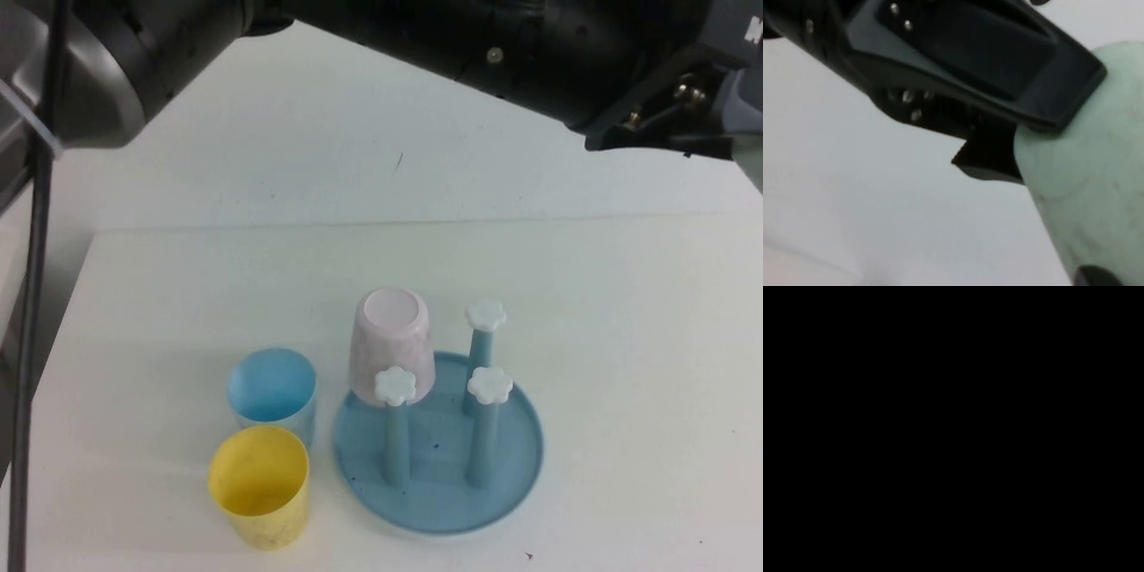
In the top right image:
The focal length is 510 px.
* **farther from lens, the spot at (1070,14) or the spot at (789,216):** the spot at (789,216)
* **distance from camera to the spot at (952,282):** 0.772 metres
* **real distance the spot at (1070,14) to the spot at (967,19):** 0.446 metres
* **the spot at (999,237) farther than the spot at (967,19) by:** 0.549 metres
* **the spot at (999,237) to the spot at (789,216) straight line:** 0.459 metres
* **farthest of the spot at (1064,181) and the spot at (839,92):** the spot at (839,92)
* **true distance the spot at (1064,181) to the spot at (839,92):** 0.694 metres
